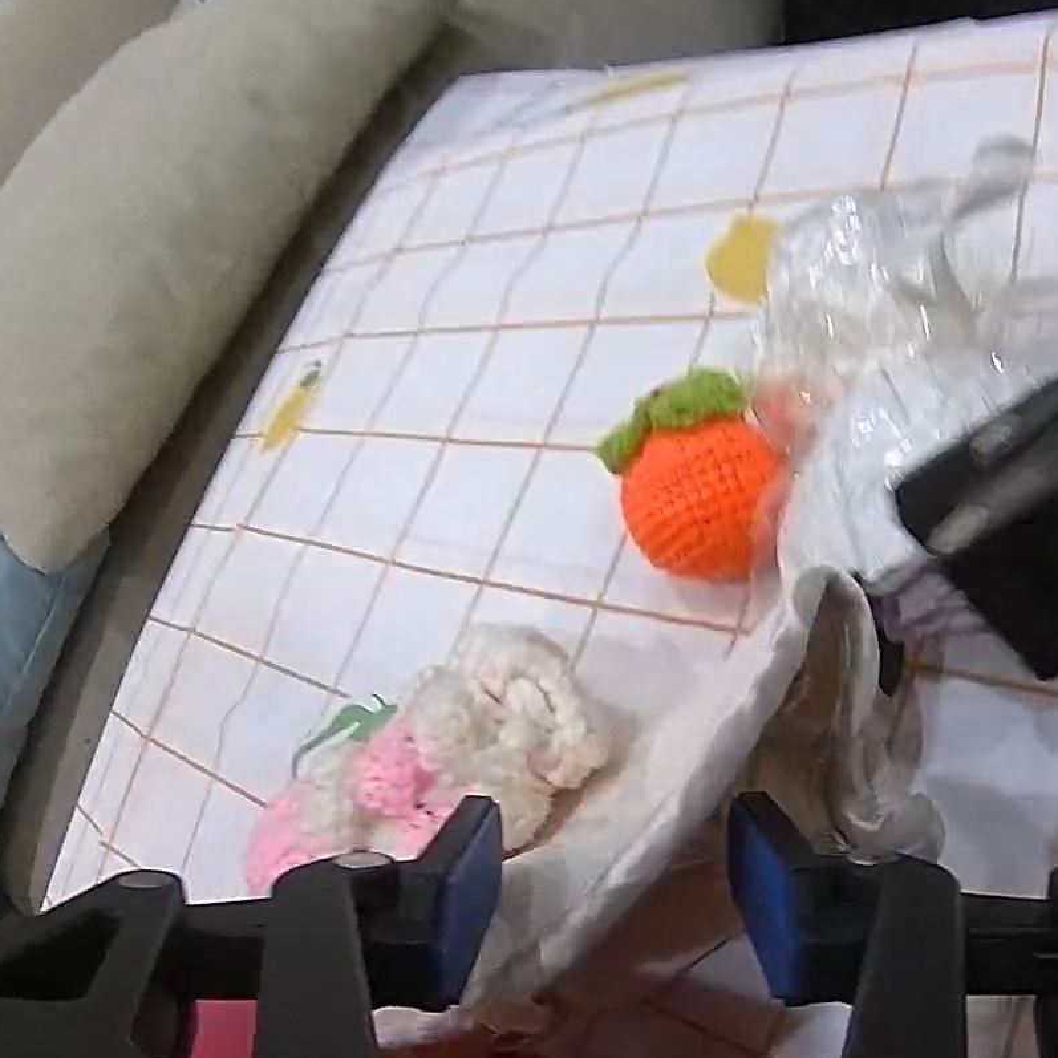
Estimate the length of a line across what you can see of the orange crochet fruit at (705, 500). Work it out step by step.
Actual span ≈ 5.0 cm
Edges: (650, 393), (745, 577)
Span in pixels = √((745 - 650)² + (577 - 393)²) = 207 px
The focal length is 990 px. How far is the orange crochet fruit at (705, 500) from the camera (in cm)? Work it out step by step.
Depth = focal length · actual span / span in pixels = 990 · 5.0 / 207 = 23.9 cm
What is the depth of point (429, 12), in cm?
52.8
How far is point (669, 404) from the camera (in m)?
0.233
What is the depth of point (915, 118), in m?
0.282
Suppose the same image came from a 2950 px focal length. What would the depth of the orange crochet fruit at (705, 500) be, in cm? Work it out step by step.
Depth = focal length · actual span / span in pixels = 2950 · 5.0 / 207 = 71.3 cm
